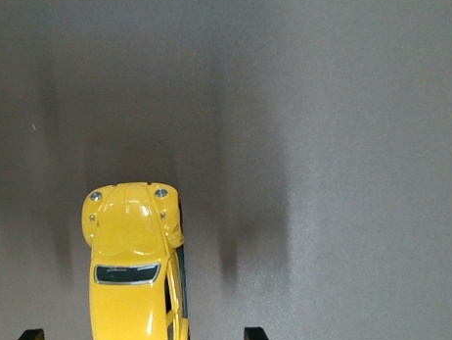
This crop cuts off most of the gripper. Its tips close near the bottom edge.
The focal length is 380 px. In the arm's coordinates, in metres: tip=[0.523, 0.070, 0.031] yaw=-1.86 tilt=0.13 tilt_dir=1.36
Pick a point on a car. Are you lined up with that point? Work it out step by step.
Car: at (130, 218)
Where the gripper would land: (145, 336)
Gap right in the image ≈ -0.008 m
Gap up in the image ≈ 0.050 m
Image right, in the arm's axes = (cos(yaw), sin(yaw)) = (cos(-1.86), sin(-1.86)) = (-0.285, -0.958)
Image up, in the arm's axes = (-sin(yaw), cos(yaw)) = (0.958, -0.285)
Move = gap right × image right + gap up × image up = -0.008 × (-0.285, -0.958) + 0.050 × (0.958, -0.285) = (0.050, -0.007) m
Target = tip + move = (0.523, 0.070) + (0.050, -0.007) = (0.573, 0.063) m
Distance to move = √(0.050² + (-0.007)²) = 0.050 m
Lined up (within 0.02 m)? 0.050 ≥ 0.02, so no
